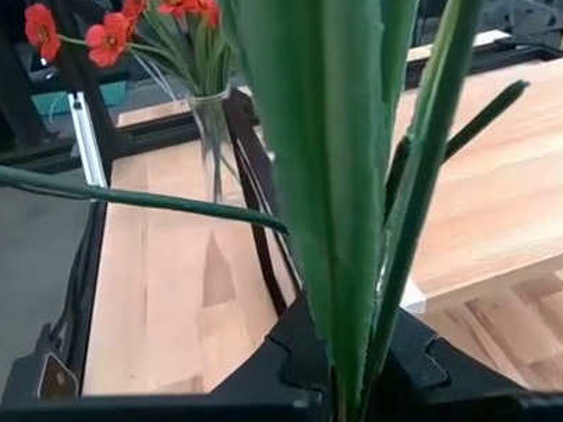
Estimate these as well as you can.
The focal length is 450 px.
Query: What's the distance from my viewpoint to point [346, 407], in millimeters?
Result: 77
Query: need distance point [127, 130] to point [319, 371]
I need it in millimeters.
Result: 706
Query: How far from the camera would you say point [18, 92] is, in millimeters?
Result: 2656
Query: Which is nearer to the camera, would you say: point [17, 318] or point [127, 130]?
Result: point [127, 130]
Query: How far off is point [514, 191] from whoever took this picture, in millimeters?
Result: 248
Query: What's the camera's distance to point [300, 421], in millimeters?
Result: 34
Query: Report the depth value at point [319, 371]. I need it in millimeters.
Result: 63
